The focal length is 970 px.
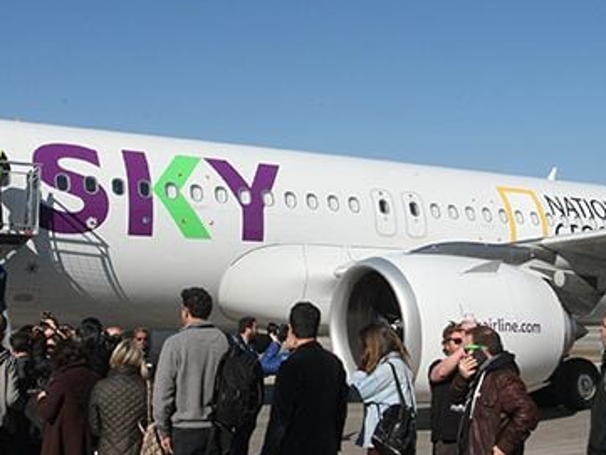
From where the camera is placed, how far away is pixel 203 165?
13.5 m

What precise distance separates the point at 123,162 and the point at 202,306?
7621mm

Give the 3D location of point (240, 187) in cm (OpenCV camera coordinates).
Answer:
(-88, -57, 1361)

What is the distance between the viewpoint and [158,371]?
5318 mm

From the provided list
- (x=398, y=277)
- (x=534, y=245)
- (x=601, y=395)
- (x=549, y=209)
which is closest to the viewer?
(x=601, y=395)

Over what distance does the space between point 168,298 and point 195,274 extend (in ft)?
1.58

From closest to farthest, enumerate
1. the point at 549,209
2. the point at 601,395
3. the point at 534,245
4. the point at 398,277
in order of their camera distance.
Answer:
1. the point at 601,395
2. the point at 398,277
3. the point at 534,245
4. the point at 549,209

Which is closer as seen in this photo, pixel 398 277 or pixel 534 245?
pixel 398 277

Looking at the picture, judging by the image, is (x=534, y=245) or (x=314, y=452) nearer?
(x=314, y=452)

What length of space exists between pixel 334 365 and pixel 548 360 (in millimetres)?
6567

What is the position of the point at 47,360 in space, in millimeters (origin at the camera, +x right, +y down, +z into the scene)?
(-2286, 1188, 8612)

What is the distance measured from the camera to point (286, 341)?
10.8 metres

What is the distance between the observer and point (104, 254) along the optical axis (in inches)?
486

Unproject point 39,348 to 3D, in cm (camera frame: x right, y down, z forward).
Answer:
(-250, 115, 912)

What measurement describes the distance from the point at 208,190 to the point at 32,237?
2.63 m

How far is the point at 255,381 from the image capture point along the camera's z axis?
5843mm

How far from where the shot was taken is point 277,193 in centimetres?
1392

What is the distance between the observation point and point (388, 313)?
1246 cm

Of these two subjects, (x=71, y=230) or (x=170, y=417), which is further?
(x=71, y=230)

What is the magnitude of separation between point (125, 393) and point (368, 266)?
5971 mm

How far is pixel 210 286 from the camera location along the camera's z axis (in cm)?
1340

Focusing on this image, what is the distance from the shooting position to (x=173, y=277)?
12910 mm

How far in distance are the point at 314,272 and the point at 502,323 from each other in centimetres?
326
